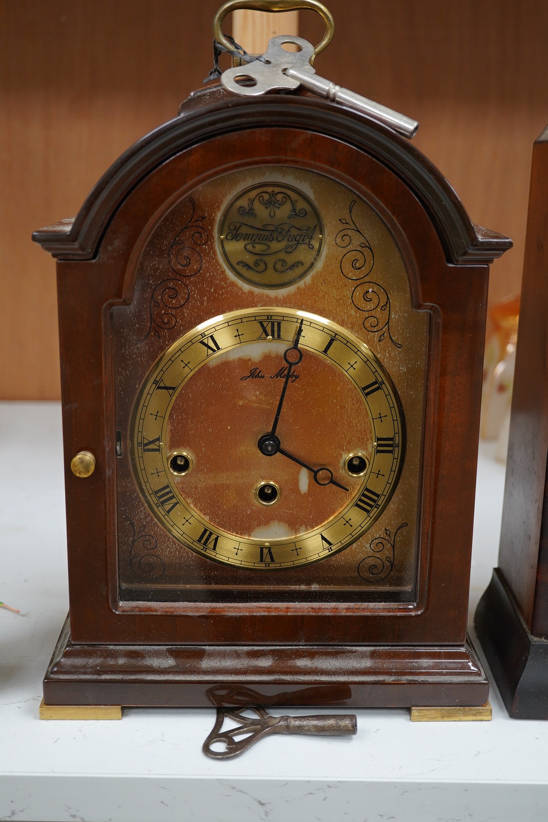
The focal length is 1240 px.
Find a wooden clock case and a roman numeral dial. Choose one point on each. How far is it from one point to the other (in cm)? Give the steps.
Wooden clock case: pixel (448, 466), depth ≈ 59.5 cm
Roman numeral dial: pixel (242, 416), depth ≈ 60.0 cm
Difference in the image plane ≈ 10.2 cm
Depth difference = 60.0 - 59.5 = 0.5 cm
Distance = √(difference in the image plane² + depth difference²) = √(10.2² + 0.5²) = 10.2 cm
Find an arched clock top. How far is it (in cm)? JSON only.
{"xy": [270, 116], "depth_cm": 55.1}
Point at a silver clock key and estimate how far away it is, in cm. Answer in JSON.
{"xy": [306, 77], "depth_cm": 55.0}
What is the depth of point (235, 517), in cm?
61.1
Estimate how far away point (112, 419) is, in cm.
59.2
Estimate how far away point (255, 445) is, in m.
0.604
